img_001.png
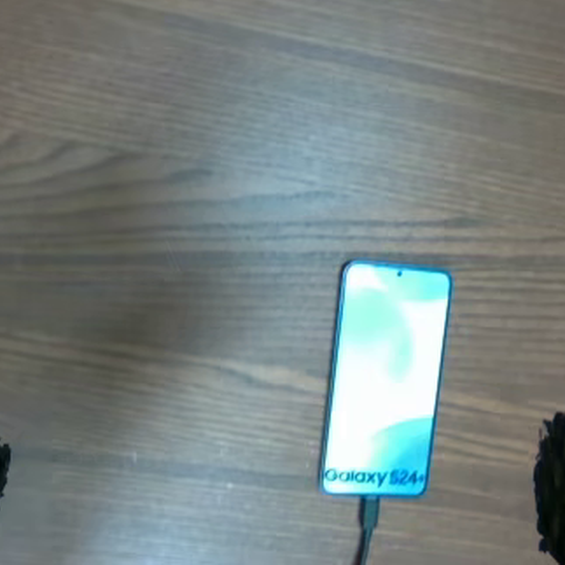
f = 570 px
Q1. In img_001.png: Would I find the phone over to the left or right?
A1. Right

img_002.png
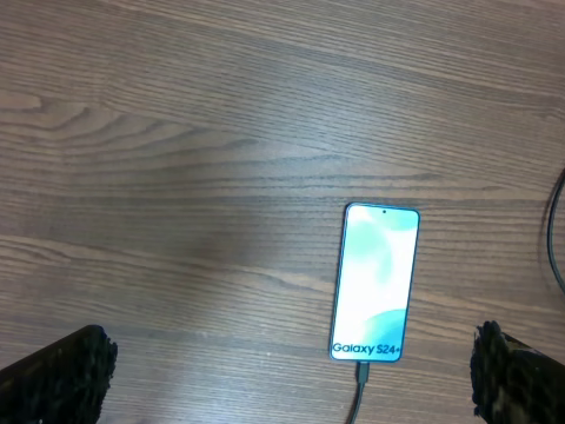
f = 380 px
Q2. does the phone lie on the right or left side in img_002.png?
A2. Right

